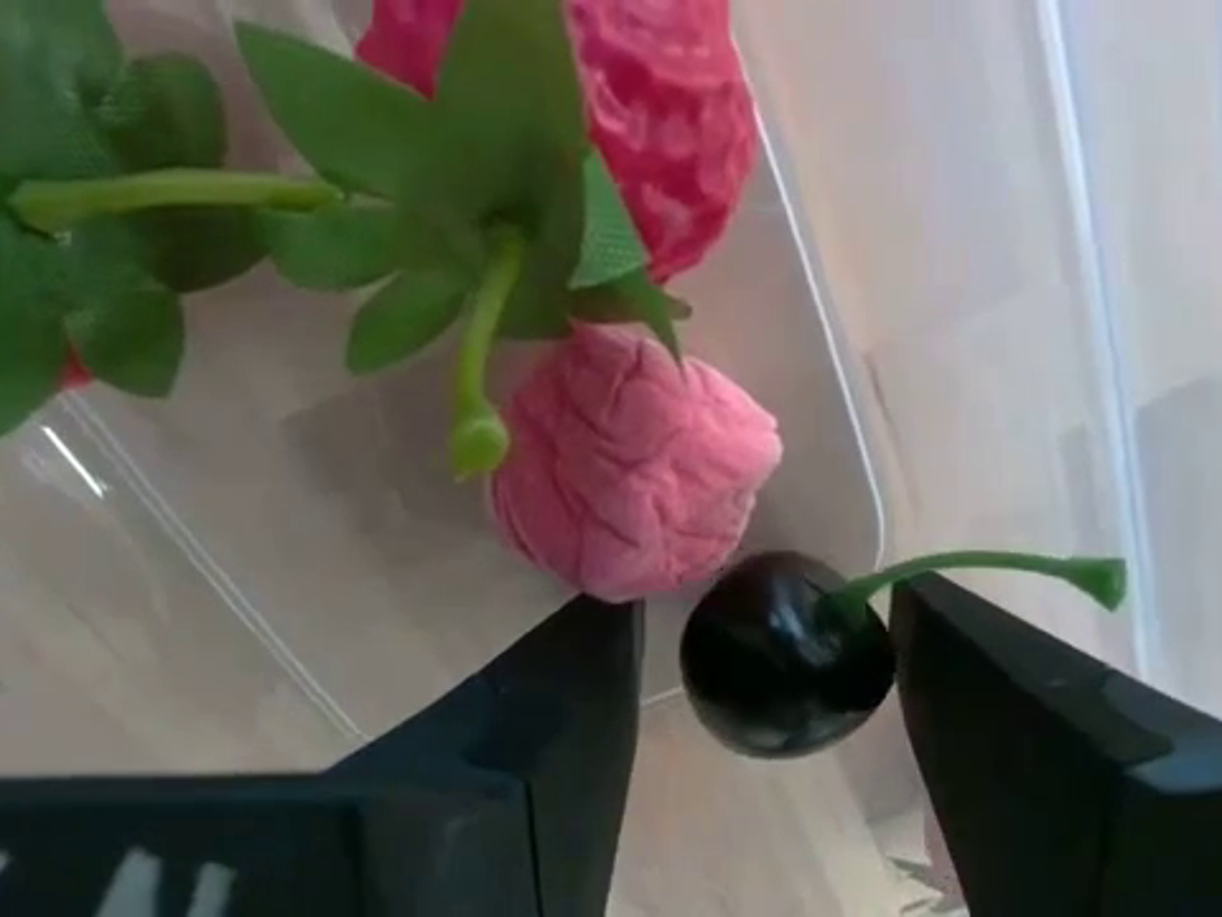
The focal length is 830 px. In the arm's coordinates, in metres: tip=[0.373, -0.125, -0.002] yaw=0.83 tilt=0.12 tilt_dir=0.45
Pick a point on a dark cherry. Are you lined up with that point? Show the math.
Dark cherry: at (785, 661)
Going straight down, the gripper lands at: (779, 603)
Gap right in the picture ≈ -0.001 m
Gap up in the picture ≈ 0.000 m
Picture right, in the arm's axes = (cos(yaw), sin(yaw)) = (cos(0.83), sin(0.83)) = (0.675, 0.738)
Picture up, in the arm's axes = (-sin(yaw), cos(yaw)) = (-0.738, 0.675)
Move = gap right × picture right + gap up × picture up = -0.001 × (0.675, 0.738) + 0.000 × (-0.738, 0.675) = (-0.001, -0.001) m
Goal = tip + move = (0.373, -0.125) + (-0.001, -0.001) = (0.372, -0.126) m
Length of the move = √((-0.001)² + (-0.001)²) = 0.001 m
Lined up (within 0.02 m)? 0.001 < 0.02, so yes
